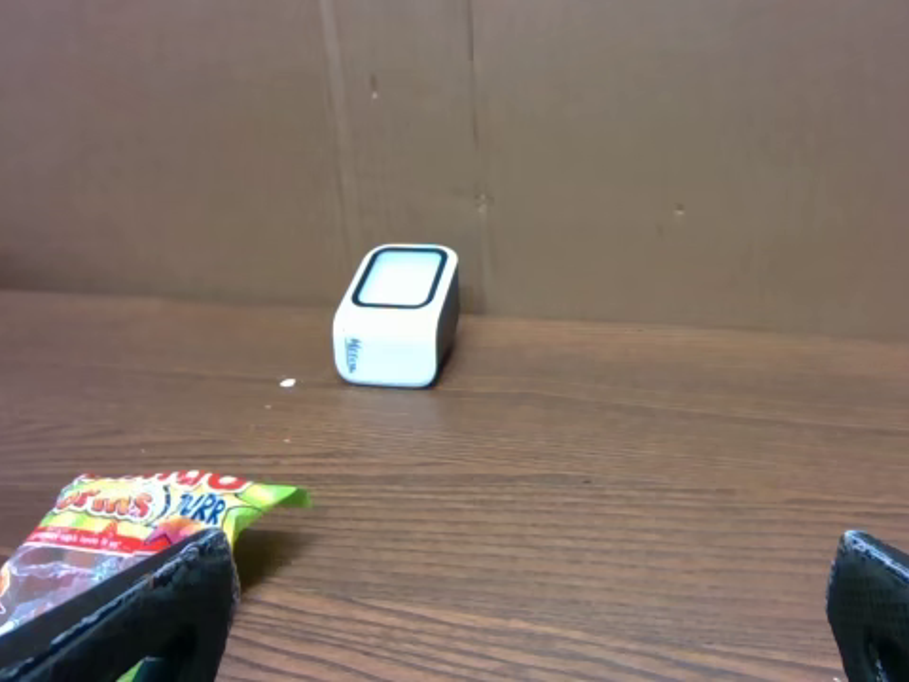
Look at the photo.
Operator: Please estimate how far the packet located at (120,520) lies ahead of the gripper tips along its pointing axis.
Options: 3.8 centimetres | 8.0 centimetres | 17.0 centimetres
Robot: 17.0 centimetres
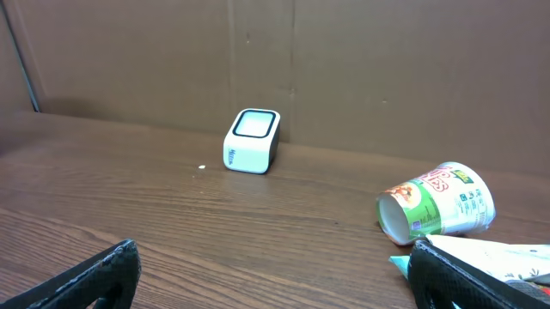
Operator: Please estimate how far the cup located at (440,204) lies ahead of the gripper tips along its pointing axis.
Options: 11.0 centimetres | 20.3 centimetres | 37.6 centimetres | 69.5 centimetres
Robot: 20.3 centimetres
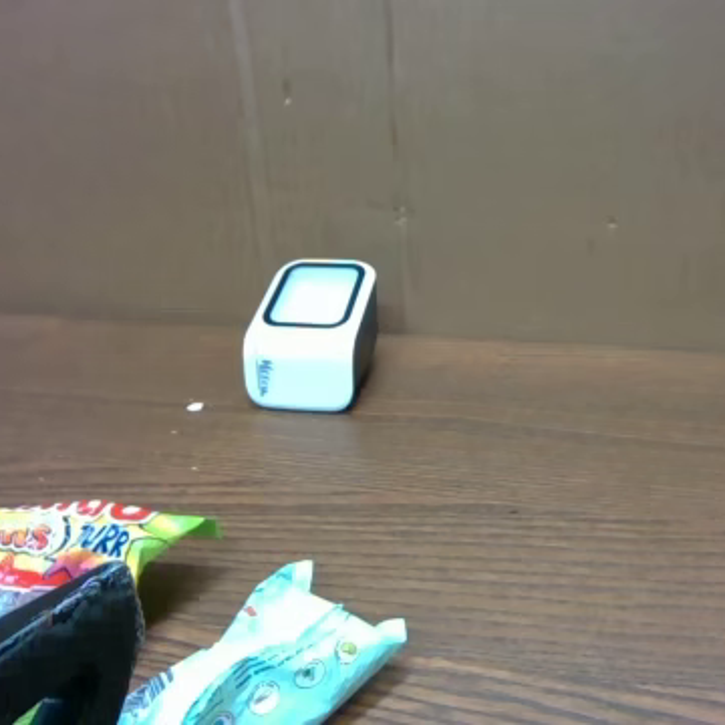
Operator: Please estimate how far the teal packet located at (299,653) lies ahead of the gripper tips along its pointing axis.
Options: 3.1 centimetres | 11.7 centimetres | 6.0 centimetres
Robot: 11.7 centimetres
